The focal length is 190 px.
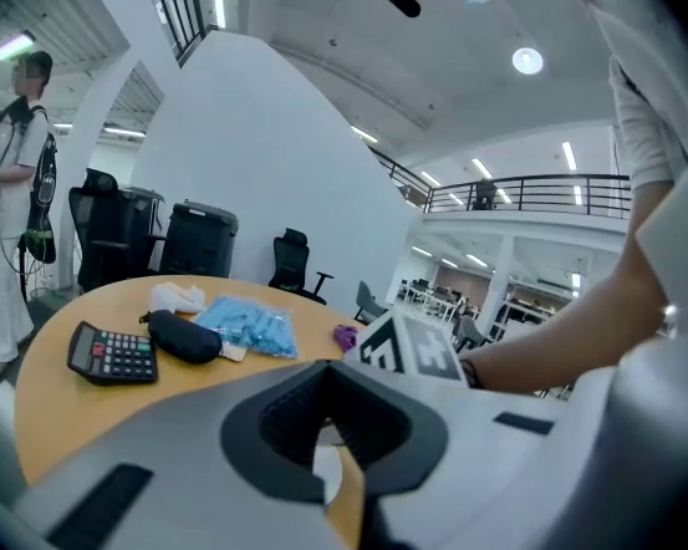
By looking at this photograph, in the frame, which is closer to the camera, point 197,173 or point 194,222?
point 194,222

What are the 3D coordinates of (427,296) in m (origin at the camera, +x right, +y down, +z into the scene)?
(2.425, 0.640, 5.252)

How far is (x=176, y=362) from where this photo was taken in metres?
0.25

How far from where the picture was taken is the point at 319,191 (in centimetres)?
227.9

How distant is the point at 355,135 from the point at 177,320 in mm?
3005

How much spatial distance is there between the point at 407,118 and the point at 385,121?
1.747 ft

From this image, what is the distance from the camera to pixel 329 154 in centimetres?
222.7

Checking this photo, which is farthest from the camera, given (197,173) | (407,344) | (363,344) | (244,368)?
(197,173)

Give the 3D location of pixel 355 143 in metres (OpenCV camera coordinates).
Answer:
(0.188, -1.895, 2.368)

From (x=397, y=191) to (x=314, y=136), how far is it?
157.9 centimetres

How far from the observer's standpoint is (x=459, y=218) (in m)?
3.76

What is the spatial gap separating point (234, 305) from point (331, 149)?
8.225ft

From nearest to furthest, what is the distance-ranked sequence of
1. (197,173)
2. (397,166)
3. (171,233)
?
(171,233), (197,173), (397,166)

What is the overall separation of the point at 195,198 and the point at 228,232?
0.82m

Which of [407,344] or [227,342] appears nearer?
[407,344]

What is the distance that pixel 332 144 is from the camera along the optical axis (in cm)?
222.0

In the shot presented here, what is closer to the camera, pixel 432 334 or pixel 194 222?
pixel 432 334

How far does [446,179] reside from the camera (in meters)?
4.39

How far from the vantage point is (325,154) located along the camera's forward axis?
2.20 meters

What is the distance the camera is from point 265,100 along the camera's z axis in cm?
166.2

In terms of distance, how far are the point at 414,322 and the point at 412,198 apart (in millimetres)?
5148

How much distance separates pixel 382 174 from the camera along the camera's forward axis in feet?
8.87

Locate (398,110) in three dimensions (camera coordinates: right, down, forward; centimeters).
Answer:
(132.8, -376.1, 338.3)
